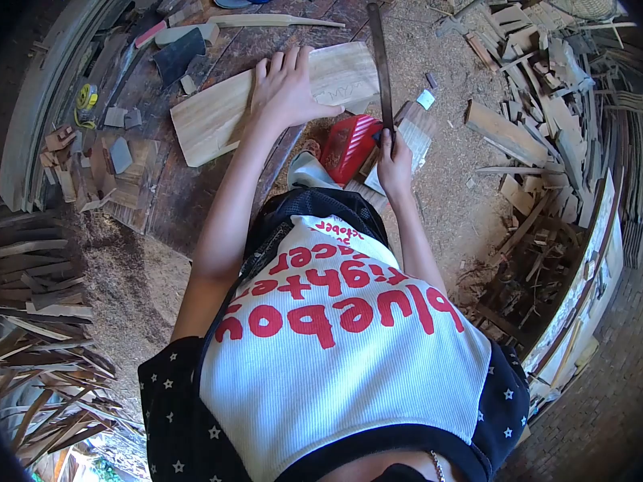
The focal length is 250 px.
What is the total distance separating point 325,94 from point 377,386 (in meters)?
0.35

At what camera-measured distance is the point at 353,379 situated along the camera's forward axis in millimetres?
152

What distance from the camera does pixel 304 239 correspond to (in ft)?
0.88

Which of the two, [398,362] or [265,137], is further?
[265,137]

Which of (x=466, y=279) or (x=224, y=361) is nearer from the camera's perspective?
(x=224, y=361)

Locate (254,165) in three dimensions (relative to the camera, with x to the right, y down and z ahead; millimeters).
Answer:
(-79, -88, 273)

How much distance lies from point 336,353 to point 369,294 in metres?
0.06

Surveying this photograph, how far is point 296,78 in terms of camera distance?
26.4 cm

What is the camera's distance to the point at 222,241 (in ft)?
0.89

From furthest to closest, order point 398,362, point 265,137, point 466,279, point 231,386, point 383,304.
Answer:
point 466,279
point 265,137
point 383,304
point 398,362
point 231,386

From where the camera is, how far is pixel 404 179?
0.36 m

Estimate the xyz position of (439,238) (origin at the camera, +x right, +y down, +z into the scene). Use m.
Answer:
(0.714, -0.015, 1.369)

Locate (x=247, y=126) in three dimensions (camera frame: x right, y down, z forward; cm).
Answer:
(-9.3, -14.3, 27.4)

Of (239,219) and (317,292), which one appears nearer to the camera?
(317,292)

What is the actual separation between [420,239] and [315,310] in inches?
9.93

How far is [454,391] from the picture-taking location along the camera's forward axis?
0.14 meters

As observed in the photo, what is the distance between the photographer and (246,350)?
0.513ft

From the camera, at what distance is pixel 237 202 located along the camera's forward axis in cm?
27.3

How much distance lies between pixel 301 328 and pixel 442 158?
142.1 centimetres

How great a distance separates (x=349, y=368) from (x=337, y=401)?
0.03m

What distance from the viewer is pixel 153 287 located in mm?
1241

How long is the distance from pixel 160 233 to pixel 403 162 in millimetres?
415

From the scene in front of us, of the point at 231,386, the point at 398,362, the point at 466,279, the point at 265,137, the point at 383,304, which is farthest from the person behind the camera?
the point at 466,279
